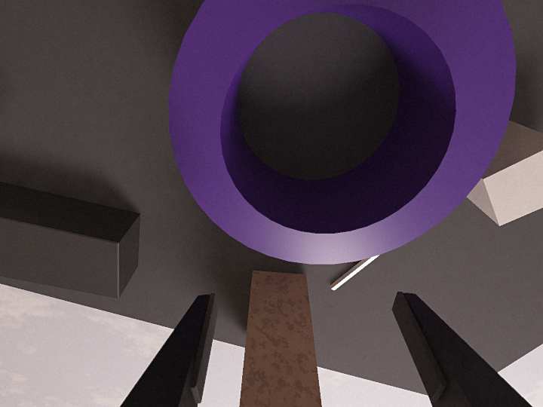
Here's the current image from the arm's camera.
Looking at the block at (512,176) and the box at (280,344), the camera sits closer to the block.
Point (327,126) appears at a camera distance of 6 inches.
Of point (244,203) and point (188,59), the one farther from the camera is point (244,203).
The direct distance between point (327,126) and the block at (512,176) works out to 3 inches.
